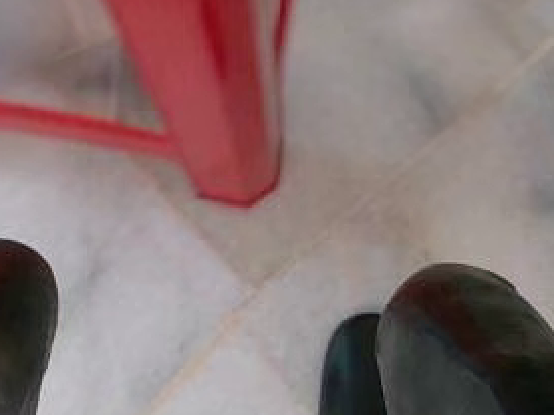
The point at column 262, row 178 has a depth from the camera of 63 cm.
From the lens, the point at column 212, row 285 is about 66 cm away.
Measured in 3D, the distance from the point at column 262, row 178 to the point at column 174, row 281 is 11 cm.
